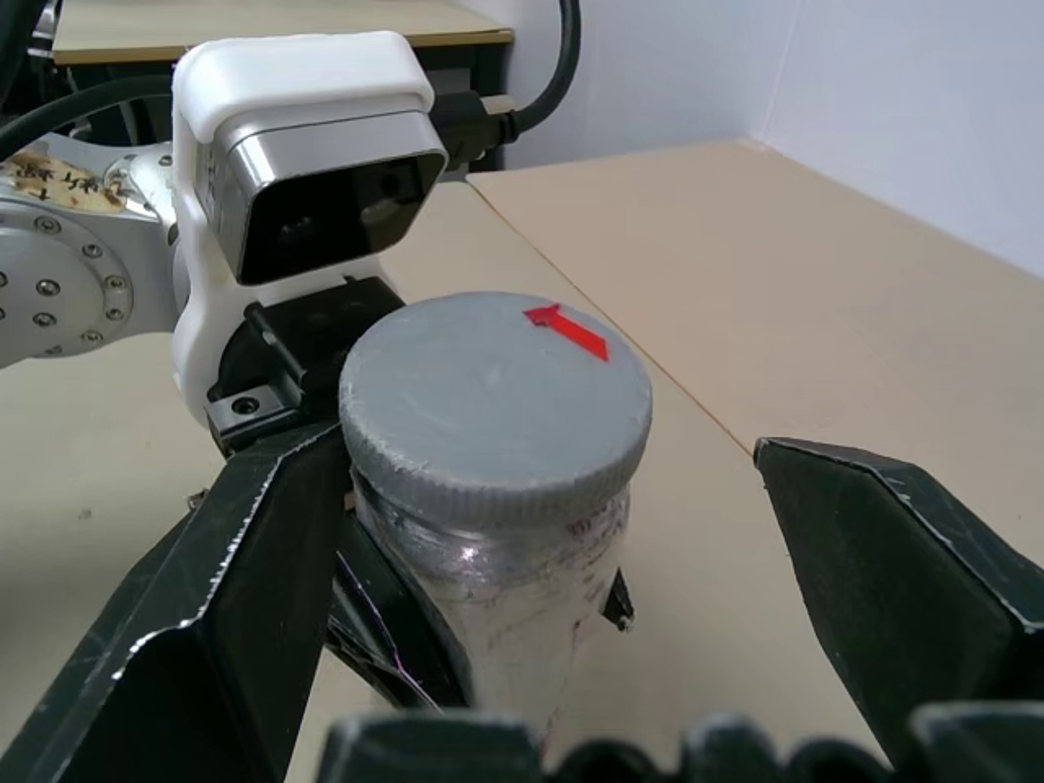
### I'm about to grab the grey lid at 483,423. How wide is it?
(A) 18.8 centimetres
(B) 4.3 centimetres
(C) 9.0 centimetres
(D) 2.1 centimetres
B

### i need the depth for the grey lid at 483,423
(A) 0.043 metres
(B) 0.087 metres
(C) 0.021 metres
B

